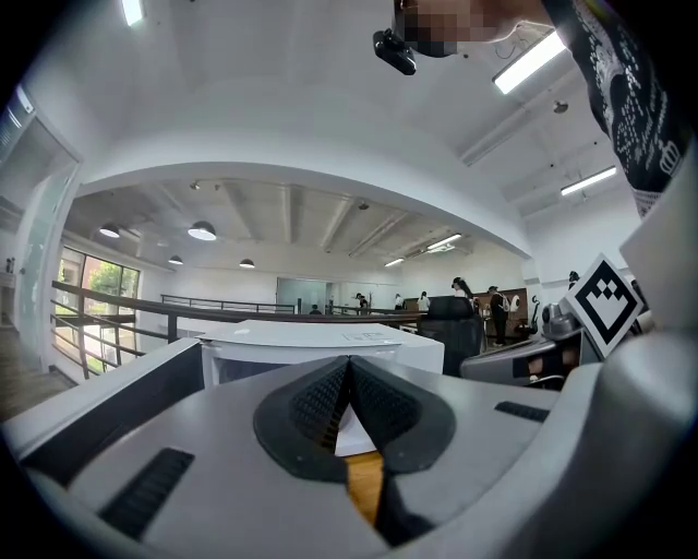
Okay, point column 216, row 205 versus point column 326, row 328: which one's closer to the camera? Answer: Point column 326, row 328, by the look of it.
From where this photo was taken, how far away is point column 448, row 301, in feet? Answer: Maybe 3.6 ft.
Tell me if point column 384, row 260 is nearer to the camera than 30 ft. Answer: yes
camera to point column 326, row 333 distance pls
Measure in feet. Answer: It's 1.2 ft away.
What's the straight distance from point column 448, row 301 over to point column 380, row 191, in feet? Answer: 3.7 ft
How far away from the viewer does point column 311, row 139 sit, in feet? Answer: Roughly 4.1 ft from the viewpoint.
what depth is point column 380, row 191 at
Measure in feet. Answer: Approximately 4.7 ft.
